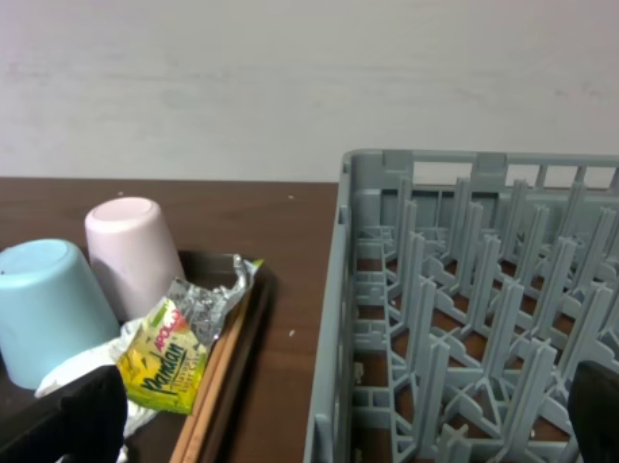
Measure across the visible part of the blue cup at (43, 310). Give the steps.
Physical size ≈ 8.4 cm
Edge pixels: (11, 248), (68, 358)
Apparent size = √((68 − 11)² + (358 − 248)²) = 124 px
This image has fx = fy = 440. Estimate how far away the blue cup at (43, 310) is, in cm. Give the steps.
Distance = focal length × physical size ÷ apparent size = 440 × 8.4 ÷ 124 = 29.8 cm
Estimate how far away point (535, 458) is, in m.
0.238
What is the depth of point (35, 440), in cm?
7.0
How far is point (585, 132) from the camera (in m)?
0.572
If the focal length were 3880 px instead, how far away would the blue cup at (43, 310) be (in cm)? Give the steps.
Distance = focal length × physical size ÷ apparent size = 3880 × 8.4 ÷ 124 = 262.8 cm
